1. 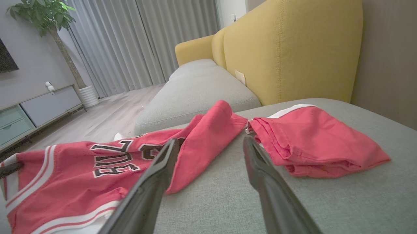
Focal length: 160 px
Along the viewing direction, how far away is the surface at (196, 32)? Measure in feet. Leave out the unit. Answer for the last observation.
10.9

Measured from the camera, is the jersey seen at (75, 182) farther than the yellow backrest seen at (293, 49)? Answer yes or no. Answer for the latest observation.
No

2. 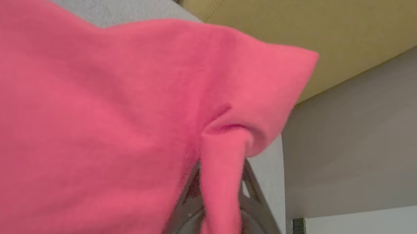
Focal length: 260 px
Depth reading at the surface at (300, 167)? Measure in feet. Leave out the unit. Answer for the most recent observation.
1.7

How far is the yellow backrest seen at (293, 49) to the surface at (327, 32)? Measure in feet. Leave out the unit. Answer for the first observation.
0.4

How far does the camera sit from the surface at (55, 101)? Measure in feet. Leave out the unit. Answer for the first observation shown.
7.2

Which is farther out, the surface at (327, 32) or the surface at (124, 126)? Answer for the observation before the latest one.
surface at (124, 126)

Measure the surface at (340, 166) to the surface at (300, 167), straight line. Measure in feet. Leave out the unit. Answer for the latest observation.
0.3

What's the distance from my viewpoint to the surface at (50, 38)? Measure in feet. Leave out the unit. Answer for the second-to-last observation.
8.6

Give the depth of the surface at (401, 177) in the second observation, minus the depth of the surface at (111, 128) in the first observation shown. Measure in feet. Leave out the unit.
-4.3

